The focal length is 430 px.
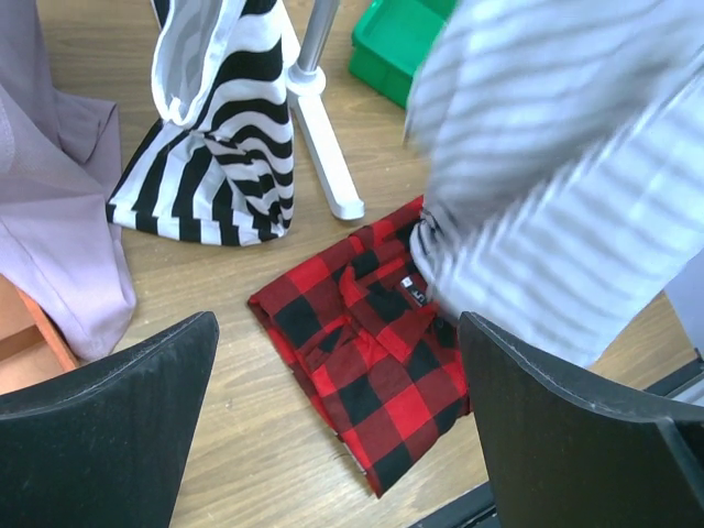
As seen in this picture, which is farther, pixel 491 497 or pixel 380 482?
pixel 491 497

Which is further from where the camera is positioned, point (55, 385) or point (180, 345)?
point (180, 345)

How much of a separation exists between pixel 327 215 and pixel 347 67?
0.228 m

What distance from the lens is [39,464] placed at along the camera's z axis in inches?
2.62

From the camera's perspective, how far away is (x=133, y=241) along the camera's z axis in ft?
1.304

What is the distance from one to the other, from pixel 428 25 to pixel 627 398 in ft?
2.358

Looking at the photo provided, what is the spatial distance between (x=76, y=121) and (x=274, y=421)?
0.336 m

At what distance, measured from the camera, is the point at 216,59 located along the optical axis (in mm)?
211

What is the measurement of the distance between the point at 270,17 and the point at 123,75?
328 millimetres

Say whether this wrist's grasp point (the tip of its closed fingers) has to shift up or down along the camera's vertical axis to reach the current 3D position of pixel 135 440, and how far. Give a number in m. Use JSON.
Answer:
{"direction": "down", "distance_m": 0.020}

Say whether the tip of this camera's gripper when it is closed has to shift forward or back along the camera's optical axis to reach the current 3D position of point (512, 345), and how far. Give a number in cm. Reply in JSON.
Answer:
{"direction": "back", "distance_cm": 4.1}

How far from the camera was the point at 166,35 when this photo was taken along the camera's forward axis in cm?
20.8

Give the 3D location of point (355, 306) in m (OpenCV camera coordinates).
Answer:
(0.001, 0.036, 0.422)

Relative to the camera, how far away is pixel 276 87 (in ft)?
0.800

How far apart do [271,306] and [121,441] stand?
0.314m

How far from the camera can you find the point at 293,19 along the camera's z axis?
568 mm

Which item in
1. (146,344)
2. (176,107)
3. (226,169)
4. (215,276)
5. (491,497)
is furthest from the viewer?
(491,497)

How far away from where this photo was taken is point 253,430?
1.258 ft

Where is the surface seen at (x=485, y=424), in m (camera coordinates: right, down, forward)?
(0.037, 0.044, 0.121)

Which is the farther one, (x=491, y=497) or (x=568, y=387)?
(x=491, y=497)

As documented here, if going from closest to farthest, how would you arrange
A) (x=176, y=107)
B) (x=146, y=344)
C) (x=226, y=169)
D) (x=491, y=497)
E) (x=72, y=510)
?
(x=72, y=510), (x=146, y=344), (x=176, y=107), (x=226, y=169), (x=491, y=497)

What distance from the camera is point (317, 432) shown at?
404mm

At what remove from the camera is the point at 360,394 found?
0.406m

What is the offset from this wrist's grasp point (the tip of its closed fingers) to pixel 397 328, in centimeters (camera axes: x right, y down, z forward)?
(4.9, 4.0, 28.3)

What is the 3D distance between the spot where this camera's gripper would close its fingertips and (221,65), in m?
0.160

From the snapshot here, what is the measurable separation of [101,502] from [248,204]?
0.361 metres

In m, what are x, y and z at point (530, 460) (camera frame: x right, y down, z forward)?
(0.037, 0.040, 0.090)
